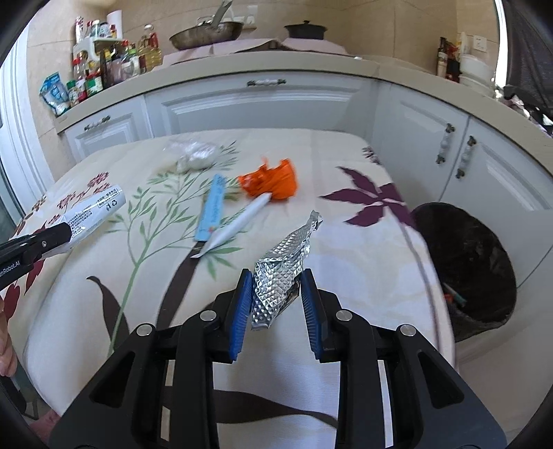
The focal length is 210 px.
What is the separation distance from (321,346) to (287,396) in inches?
2.59

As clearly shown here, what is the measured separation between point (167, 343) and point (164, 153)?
0.378 metres

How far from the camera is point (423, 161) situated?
0.508 metres

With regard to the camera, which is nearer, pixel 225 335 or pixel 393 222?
pixel 225 335

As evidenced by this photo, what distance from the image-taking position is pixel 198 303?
0.140 metres

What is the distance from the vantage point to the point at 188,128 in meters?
0.608

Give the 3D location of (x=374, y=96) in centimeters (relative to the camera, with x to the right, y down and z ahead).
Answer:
(36.0, -47.0, 62.8)

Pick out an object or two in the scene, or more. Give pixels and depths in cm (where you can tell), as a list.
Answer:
- white tube-shaped packet (238, 224): 18.1 cm
- blue stick wrapper (212, 209): 20.4 cm
- black-lined trash bin (467, 263)
- crumpled silver foil wrapper (282, 266): 12.6 cm
- orange crumpled wrapper (271, 181): 21.0 cm
- clear plastic ball (194, 153)

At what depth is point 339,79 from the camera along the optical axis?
0.574m

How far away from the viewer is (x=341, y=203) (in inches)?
8.69

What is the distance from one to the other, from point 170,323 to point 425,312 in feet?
0.624

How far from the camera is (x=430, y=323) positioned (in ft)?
0.384

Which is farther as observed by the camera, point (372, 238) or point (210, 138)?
point (210, 138)

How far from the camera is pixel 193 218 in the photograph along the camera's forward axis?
208 mm

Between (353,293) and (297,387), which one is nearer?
(297,387)

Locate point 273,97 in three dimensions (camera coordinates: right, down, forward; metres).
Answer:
(-0.013, -0.400, 0.595)

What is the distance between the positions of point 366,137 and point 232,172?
0.686m

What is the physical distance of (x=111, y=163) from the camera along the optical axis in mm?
354
